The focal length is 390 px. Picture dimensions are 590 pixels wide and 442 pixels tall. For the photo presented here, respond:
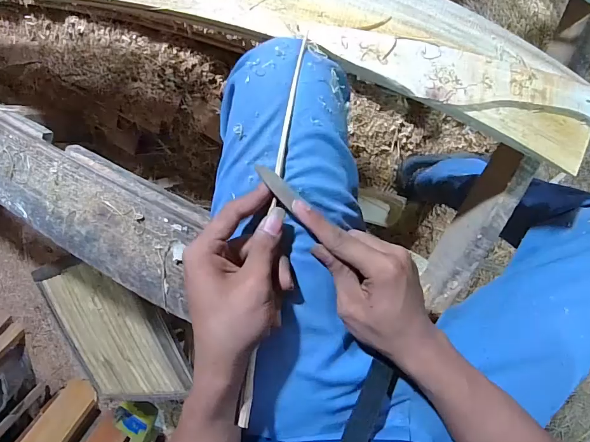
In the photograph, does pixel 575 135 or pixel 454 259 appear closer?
pixel 575 135

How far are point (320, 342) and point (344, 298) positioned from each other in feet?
0.155

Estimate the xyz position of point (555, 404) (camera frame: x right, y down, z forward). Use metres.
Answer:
(0.331, 0.229, 0.372)

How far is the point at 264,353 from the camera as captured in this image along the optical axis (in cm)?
33.5

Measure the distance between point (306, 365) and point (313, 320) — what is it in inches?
1.71

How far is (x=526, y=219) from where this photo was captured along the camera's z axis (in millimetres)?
539

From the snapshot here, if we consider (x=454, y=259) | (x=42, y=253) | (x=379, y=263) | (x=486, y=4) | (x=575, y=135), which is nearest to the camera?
(x=379, y=263)

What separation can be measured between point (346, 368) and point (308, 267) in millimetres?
104

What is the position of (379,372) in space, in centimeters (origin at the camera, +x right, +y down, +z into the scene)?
(7.9, 14.2, 34.0)

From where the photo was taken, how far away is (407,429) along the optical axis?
13.29 inches

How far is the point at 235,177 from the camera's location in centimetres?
33.7

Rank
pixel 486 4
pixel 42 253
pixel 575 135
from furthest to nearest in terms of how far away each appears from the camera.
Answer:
pixel 42 253, pixel 486 4, pixel 575 135

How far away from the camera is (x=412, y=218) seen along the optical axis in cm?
87.2

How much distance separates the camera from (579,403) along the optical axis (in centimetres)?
101.8

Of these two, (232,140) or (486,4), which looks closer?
(232,140)

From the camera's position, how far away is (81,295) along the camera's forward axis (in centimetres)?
82.4

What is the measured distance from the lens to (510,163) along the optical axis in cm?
47.3

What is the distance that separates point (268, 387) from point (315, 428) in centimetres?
6.2

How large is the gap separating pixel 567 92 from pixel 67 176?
65.4 cm

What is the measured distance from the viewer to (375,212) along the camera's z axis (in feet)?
2.912

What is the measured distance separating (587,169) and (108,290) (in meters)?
1.279

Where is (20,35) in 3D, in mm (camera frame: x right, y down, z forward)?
(-837, -581, 874)

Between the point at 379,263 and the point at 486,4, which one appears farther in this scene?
the point at 486,4
